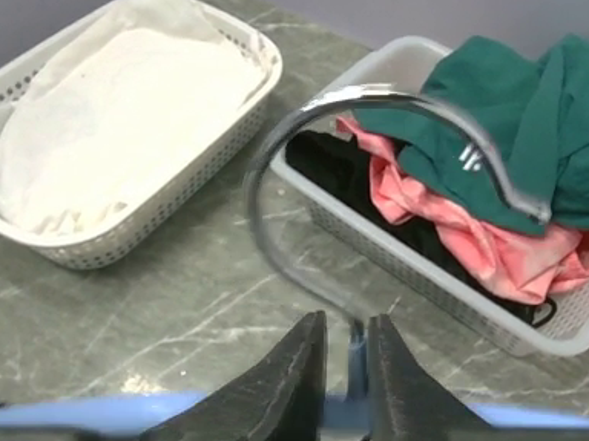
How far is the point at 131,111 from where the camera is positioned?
2.250 feet

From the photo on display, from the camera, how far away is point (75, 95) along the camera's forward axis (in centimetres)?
69.6

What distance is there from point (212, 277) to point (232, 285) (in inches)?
0.90

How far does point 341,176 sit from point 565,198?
21.3 centimetres

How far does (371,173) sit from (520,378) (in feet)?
0.806

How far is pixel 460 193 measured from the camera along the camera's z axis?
1.889ft

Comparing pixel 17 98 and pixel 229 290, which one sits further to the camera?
pixel 17 98

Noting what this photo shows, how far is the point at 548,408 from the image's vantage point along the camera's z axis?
0.536m

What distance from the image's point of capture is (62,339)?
1.924 feet

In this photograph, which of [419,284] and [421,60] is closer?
[419,284]

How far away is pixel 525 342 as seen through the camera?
514 mm

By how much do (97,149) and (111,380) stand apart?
24.3 cm

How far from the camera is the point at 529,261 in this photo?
0.562m

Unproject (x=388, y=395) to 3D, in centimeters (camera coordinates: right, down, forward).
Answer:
(1.4, 2.7, 8.9)

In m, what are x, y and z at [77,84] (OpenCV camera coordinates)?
(-0.237, -0.149, 0.703)

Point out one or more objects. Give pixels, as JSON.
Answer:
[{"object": "wire hook", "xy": [358, 94]}]

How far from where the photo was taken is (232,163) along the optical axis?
2.341 feet

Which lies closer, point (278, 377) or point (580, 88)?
point (278, 377)
